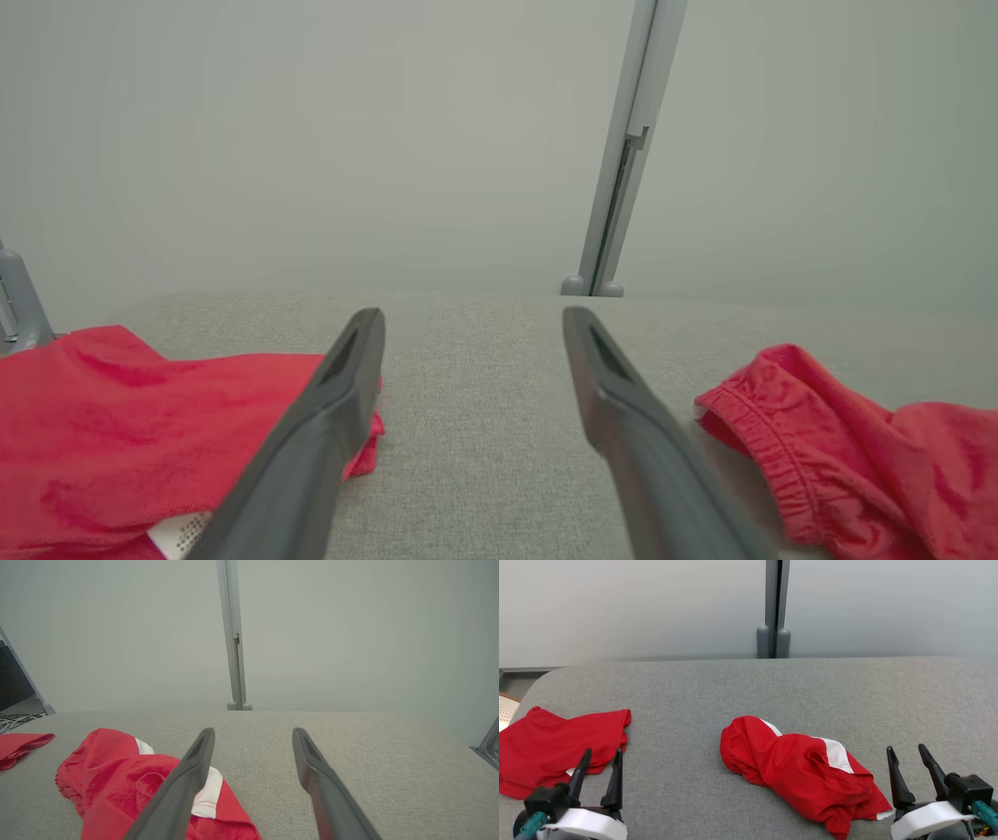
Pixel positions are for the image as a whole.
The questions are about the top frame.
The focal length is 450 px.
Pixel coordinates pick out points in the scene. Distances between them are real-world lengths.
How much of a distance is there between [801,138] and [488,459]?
0.74 meters

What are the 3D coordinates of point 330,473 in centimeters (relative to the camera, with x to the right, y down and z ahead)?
(-2.7, 3.1, 7.1)

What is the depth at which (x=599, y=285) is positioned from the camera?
823mm

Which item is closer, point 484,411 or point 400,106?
point 484,411

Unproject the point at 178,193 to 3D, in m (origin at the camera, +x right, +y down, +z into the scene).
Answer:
(-0.498, -0.135, 0.679)

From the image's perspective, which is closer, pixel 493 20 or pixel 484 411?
pixel 484 411

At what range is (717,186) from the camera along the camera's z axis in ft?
2.43

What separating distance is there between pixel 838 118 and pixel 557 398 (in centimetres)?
70.6

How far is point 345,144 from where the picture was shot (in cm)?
67.2

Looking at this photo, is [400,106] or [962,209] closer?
[400,106]

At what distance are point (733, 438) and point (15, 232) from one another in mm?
1029

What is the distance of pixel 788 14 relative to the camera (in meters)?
0.63

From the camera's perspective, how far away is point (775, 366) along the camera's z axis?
244mm

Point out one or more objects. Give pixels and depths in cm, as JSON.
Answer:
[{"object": "red garment", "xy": [80, 434], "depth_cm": 19.3}]

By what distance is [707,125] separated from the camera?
694 millimetres

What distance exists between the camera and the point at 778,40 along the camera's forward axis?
25.44 inches

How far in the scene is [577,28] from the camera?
24.92 inches

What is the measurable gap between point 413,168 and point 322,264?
229 millimetres
